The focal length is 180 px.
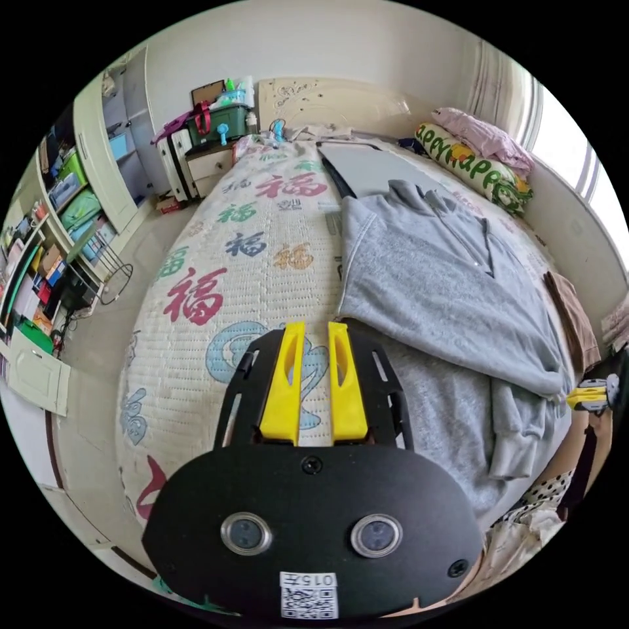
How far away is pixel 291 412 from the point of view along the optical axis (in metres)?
0.068

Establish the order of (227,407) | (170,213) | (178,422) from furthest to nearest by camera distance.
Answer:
(170,213)
(178,422)
(227,407)

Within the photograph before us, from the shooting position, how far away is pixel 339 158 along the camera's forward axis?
1.960 ft

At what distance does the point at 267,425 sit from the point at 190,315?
252mm

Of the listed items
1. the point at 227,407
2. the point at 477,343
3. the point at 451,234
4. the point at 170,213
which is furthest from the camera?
the point at 170,213

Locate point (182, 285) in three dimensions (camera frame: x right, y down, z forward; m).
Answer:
(-0.234, -0.062, 0.268)

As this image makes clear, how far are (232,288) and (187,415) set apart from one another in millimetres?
188

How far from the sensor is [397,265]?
27.0cm

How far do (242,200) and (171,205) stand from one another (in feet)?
5.382

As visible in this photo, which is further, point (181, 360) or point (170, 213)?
point (170, 213)

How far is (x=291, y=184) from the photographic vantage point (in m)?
0.462

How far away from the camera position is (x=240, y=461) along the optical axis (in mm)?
45

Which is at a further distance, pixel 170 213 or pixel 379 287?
pixel 170 213

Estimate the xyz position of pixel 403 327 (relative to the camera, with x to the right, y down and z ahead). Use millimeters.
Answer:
(113, 8, 224)

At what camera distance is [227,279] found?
0.897 feet

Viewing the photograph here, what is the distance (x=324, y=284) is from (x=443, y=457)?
27.6cm

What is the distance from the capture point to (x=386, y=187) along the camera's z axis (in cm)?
43.7

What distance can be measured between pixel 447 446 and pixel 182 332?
1.239ft

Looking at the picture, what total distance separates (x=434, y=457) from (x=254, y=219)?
0.511 metres

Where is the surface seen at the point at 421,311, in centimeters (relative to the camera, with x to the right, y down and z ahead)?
(14.6, -1.3, 23.1)

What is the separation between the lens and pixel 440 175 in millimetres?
694

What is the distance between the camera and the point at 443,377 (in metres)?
0.188

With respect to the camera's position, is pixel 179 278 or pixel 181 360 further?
pixel 179 278
